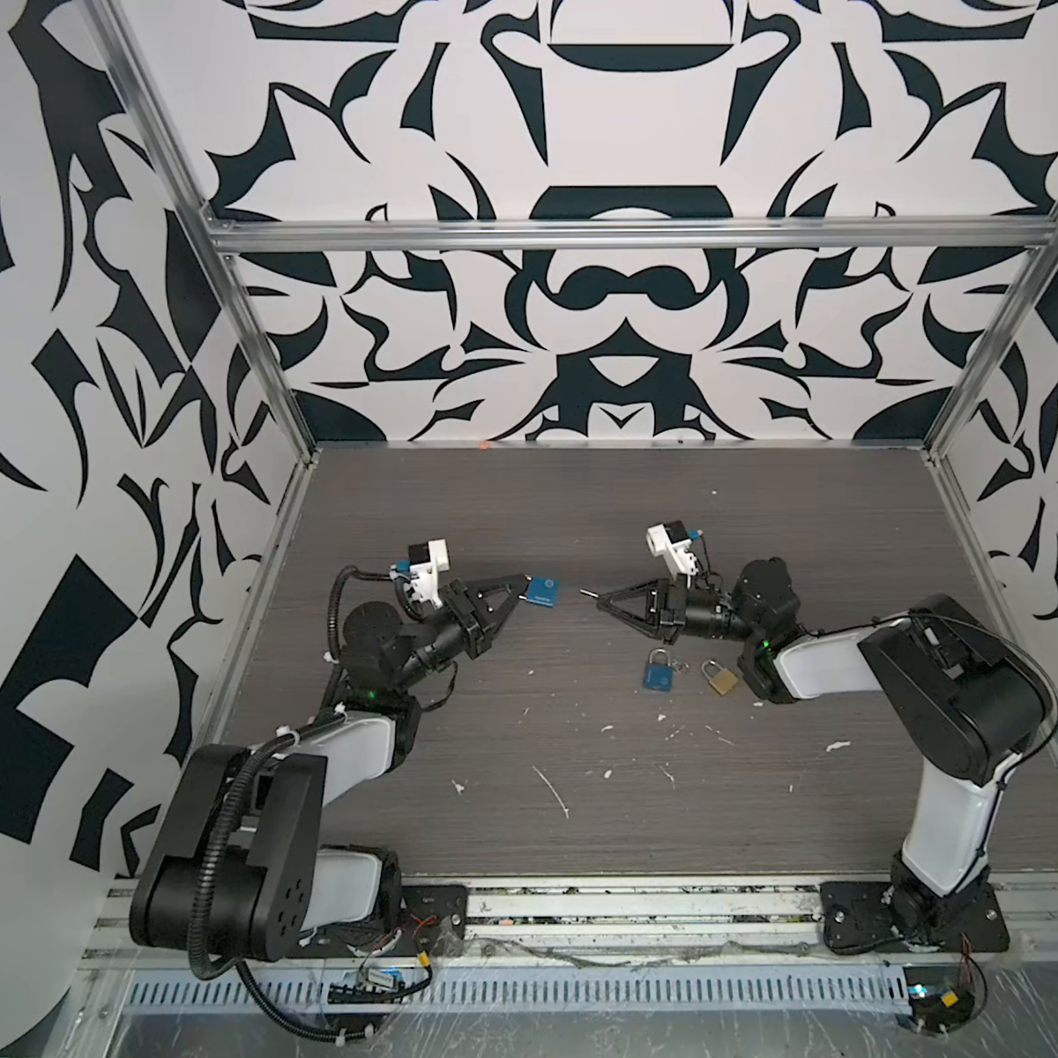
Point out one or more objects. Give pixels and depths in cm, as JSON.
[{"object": "brass padlock", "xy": [723, 681], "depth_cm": 94.7}, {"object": "white slotted cable duct", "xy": [640, 989], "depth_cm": 71.9}]
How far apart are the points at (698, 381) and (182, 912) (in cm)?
100.6
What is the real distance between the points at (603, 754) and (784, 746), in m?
0.24
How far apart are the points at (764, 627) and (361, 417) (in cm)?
84.2
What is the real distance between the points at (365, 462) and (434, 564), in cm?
53.1
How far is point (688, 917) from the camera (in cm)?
77.1
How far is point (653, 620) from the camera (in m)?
0.79
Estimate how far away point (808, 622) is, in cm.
77.3
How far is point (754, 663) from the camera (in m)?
0.76
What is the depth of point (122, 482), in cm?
80.6
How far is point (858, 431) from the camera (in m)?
1.27
